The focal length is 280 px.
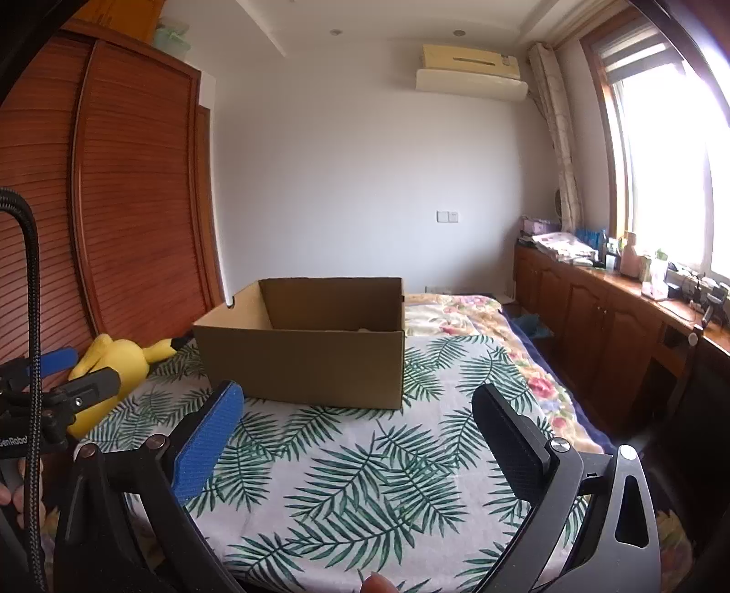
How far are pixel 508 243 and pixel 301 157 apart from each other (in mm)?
1791

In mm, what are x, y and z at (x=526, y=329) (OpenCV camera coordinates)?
(1089, 175, 1581)

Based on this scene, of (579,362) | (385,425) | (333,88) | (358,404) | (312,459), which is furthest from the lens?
(333,88)

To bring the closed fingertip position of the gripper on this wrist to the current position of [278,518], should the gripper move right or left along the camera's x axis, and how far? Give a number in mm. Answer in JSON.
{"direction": "left", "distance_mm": 79}

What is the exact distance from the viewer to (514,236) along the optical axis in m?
1.993

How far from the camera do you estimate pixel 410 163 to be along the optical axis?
1.907 m

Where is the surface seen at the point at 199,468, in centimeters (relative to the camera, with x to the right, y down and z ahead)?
(-5.0, 5.3, 6.7)

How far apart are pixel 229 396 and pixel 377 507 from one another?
22.0cm

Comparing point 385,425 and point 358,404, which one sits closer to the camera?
point 385,425

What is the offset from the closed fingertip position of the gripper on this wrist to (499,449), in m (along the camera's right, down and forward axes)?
(0.048, 0.014, -0.051)

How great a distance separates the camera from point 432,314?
4.301 feet

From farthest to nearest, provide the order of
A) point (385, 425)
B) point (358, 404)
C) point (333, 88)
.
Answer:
point (333, 88) → point (358, 404) → point (385, 425)

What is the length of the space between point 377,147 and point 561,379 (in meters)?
2.039

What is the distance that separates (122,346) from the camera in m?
0.608

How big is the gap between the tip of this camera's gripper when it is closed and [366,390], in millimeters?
240

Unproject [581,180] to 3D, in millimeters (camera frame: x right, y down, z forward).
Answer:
(1589, -863, 1383)

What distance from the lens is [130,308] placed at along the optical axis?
798 millimetres

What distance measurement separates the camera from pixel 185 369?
1.521 ft

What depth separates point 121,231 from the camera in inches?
28.93

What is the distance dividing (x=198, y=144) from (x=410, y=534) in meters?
1.628

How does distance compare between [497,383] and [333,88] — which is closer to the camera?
[497,383]

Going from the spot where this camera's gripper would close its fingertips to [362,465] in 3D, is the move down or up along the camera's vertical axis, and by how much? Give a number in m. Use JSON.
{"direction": "down", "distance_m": 0.146}

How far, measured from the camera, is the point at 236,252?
7.452 ft

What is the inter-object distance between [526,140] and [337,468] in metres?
2.490

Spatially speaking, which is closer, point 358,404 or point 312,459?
point 312,459

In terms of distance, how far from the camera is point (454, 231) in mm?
2047

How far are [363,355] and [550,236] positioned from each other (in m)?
1.851
